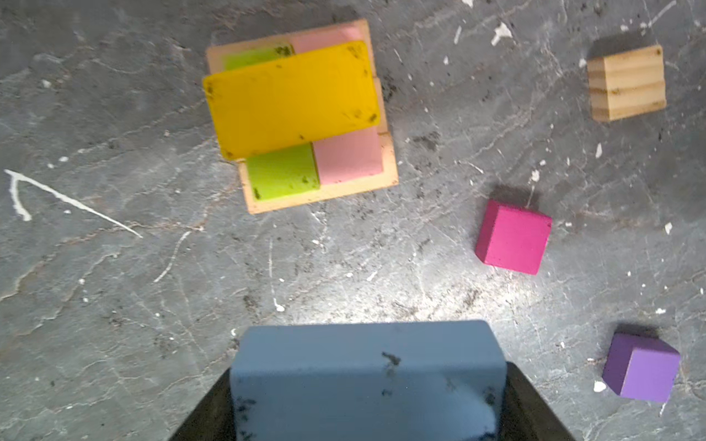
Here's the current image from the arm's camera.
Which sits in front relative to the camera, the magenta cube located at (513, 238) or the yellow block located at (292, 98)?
the yellow block

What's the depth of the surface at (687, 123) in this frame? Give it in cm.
19.0 cm

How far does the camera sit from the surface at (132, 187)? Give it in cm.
19.5 cm

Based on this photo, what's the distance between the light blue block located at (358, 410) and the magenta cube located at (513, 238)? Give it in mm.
134 mm

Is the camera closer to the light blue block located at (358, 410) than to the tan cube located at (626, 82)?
yes

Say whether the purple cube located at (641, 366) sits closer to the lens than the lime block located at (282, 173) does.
no

